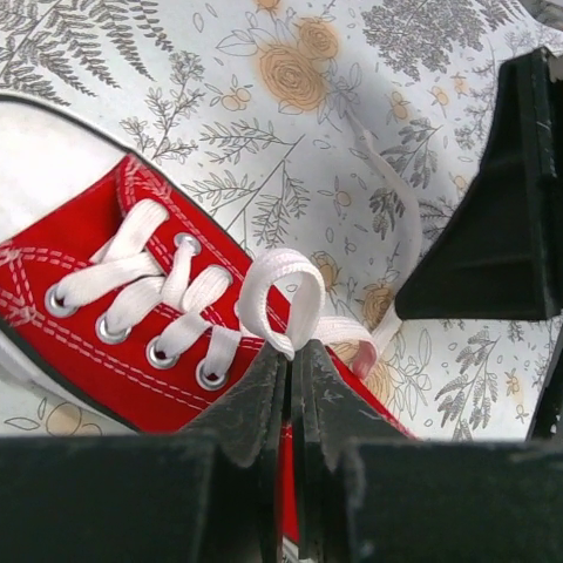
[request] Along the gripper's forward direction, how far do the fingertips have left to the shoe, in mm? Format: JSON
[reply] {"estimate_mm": 16}
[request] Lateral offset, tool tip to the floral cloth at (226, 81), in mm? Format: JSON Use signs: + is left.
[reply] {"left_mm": 38}
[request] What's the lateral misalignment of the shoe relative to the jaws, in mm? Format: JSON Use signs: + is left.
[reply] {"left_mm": 62}
